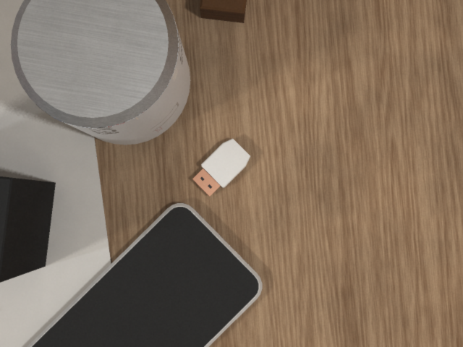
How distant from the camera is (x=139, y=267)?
1.413ft

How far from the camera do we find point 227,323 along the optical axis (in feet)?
1.410

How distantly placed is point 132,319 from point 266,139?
0.128 meters

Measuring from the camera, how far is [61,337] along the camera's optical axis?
429mm

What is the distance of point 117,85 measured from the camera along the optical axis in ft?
1.090

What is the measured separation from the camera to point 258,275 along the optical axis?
0.432 m

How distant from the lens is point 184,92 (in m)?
0.411

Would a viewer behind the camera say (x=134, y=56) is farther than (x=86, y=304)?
No

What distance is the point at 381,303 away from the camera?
17.29 inches

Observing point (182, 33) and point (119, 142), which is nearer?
point (119, 142)

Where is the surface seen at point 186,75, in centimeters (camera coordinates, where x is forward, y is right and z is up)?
(40.1, -2.4, 5.2)

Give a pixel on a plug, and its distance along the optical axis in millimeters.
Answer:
(221,166), 433 millimeters

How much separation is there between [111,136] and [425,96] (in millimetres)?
185

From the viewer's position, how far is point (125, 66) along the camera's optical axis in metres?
0.332

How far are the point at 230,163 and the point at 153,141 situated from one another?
4.7cm

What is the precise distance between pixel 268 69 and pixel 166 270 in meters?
0.130

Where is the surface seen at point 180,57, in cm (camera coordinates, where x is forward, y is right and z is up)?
(35.4, -2.4, 5.4)
